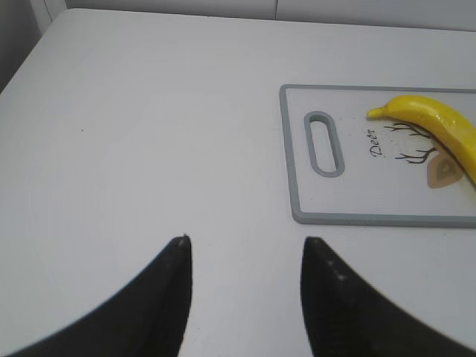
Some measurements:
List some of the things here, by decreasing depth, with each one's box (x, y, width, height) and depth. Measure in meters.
1. yellow banana: [367, 95, 109, 89], 0.441 m
2. white cutting board: [280, 85, 196, 142], 0.425 m

